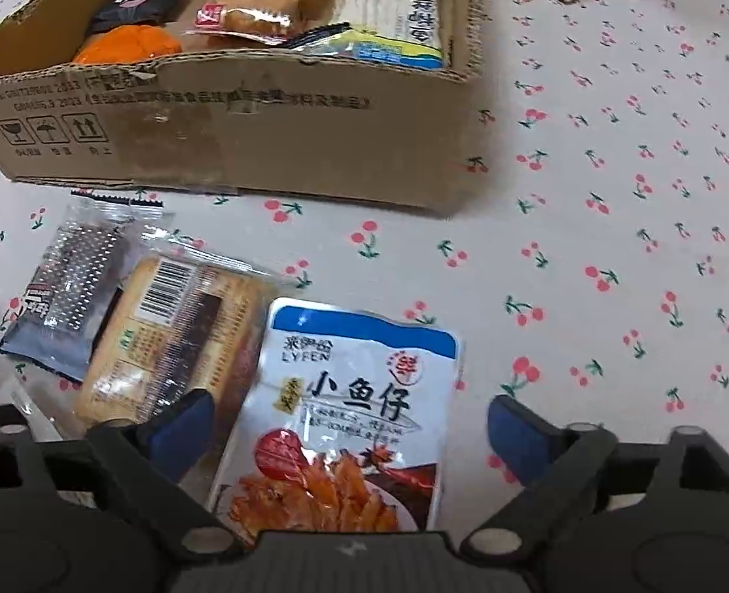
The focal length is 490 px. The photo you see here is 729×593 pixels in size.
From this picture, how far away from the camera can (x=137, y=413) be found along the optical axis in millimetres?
153

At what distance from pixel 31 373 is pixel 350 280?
14.7 centimetres

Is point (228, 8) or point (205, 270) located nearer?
point (205, 270)

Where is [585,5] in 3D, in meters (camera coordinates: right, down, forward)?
(0.184, -0.239, 0.320)

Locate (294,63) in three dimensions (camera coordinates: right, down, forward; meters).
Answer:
(-0.022, -0.076, 0.145)

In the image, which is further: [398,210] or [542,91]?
[542,91]

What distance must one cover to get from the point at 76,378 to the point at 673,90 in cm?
39.6

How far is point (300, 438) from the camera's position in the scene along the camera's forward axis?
16.3 centimetres

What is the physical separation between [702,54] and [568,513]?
40.3cm

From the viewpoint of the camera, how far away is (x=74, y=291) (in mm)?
177

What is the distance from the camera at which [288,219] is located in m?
0.211

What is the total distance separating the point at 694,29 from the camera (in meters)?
0.294

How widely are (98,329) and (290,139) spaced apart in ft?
0.352

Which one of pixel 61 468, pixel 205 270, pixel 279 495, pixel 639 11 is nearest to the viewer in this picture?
pixel 61 468

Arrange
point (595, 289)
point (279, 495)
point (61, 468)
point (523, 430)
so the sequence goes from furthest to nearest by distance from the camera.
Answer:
point (595, 289) → point (279, 495) → point (523, 430) → point (61, 468)

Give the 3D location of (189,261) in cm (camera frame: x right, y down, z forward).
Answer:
(-6.8, -1.3, 18.0)

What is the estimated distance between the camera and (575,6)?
316 mm

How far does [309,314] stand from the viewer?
0.186 m

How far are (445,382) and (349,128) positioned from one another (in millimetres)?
100

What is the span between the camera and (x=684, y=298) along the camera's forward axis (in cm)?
19.9

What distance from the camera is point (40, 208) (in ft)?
0.702

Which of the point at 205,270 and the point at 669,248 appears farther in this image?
the point at 669,248
